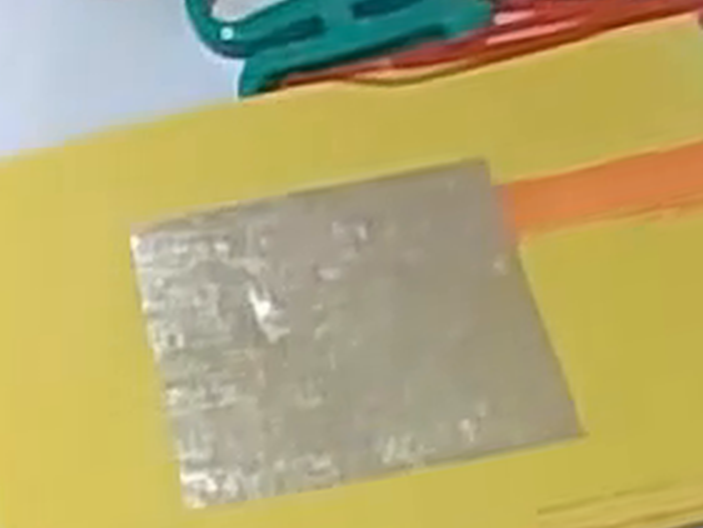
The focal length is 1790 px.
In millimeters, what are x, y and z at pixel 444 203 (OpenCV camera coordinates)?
(26, -17, 506)

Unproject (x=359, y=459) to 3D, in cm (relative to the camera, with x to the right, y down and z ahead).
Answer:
(0.2, 5.0, 46.0)

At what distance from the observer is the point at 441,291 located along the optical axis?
49.0 centimetres

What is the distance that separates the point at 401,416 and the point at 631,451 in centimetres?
5.9

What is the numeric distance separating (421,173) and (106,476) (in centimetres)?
12.7

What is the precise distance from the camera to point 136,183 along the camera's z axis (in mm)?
502

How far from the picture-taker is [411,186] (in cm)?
50.8

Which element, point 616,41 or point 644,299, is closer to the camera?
point 644,299

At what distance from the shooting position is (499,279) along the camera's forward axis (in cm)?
49.3

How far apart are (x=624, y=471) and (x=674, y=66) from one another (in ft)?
0.450

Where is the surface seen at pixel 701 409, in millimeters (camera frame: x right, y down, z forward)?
(91, 37, 470)

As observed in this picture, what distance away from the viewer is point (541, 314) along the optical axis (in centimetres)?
49.0

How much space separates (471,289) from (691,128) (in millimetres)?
86

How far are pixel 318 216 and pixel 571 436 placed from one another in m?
0.094

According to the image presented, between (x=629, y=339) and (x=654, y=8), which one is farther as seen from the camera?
(x=654, y=8)

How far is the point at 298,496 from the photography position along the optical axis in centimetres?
45.2

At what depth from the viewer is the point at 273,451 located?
461 millimetres

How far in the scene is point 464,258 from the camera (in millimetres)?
496

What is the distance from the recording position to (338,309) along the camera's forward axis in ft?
1.594
